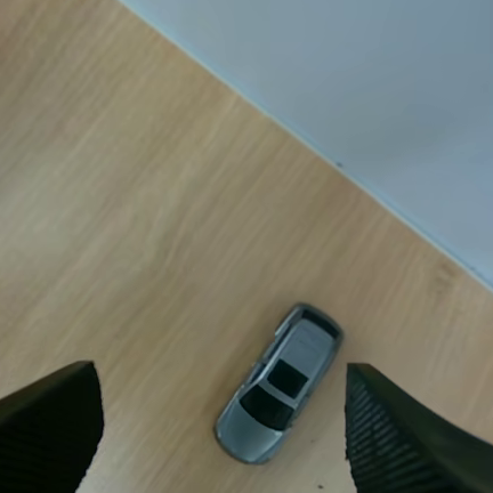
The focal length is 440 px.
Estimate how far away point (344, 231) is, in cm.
20.4
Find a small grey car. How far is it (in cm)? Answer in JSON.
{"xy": [281, 382], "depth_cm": 16.8}
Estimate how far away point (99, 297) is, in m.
0.181
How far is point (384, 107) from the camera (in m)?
0.154
